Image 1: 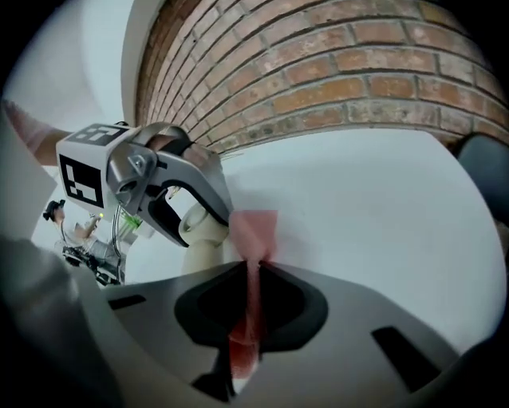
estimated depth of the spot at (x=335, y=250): 4 inches
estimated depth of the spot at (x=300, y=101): 9 inches
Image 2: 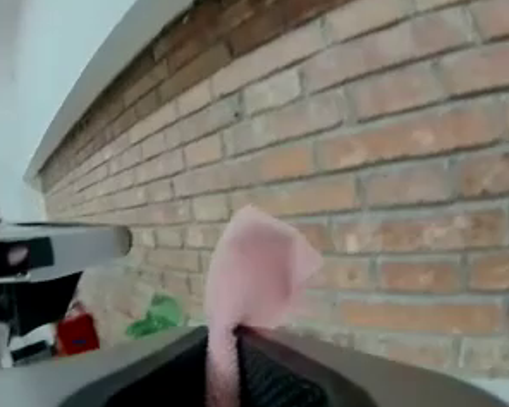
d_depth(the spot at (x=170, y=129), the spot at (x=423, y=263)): 10 inches
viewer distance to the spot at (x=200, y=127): 20 inches
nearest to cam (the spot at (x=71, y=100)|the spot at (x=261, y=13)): the spot at (x=261, y=13)
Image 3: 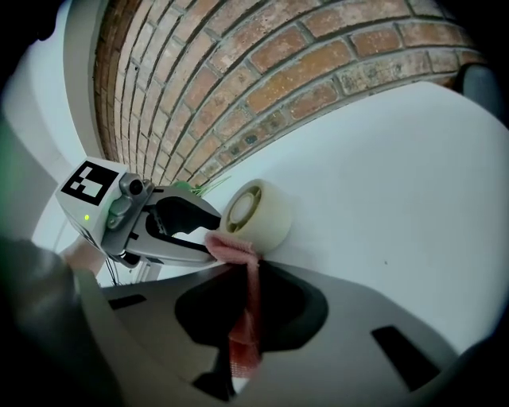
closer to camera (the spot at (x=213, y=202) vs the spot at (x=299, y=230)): the spot at (x=299, y=230)
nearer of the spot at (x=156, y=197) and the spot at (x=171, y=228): the spot at (x=156, y=197)
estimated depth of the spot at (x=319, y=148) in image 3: 6 inches
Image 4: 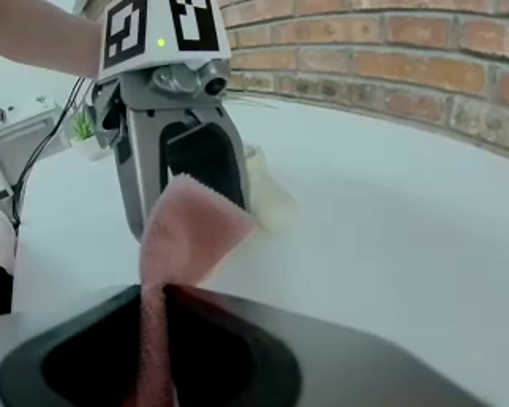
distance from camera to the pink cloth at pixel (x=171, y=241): 4 inches
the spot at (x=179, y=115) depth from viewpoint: 6 inches
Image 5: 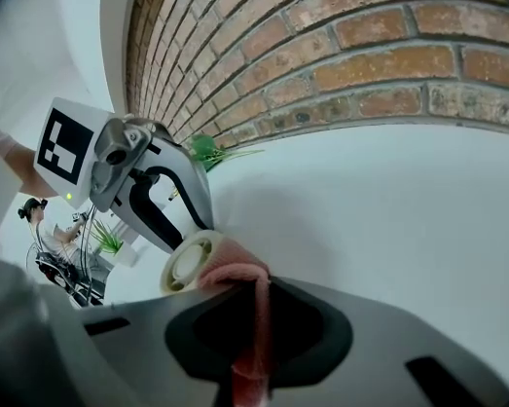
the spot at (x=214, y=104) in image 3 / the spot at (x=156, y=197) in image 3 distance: 10 inches
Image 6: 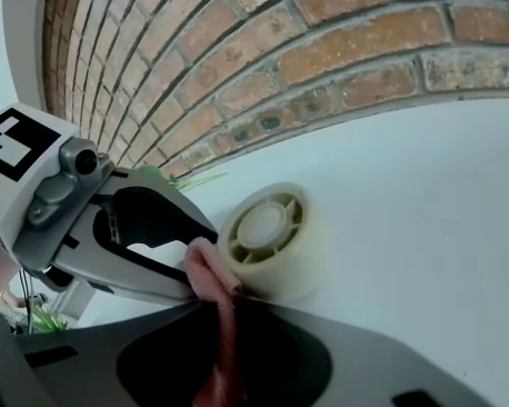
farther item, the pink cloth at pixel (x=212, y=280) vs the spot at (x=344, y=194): the spot at (x=344, y=194)
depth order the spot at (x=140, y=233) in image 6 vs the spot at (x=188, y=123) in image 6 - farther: the spot at (x=188, y=123) in image 6
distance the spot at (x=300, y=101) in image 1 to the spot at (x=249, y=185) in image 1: 10 inches
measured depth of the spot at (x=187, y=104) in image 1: 15 inches
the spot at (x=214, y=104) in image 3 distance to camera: 9 inches
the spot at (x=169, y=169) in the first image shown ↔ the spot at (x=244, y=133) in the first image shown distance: 15 inches
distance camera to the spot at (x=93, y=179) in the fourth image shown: 12 inches
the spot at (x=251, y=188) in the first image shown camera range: 9 inches
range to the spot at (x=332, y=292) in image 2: 15 inches
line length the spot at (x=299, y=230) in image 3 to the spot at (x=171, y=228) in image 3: 7 inches
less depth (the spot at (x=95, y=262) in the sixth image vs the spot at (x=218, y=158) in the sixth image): the spot at (x=95, y=262) in the sixth image
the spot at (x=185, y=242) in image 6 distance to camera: 5 inches
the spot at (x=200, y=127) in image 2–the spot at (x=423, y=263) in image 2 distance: 18 inches
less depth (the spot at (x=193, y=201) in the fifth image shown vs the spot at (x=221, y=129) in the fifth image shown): the spot at (x=193, y=201) in the fifth image shown
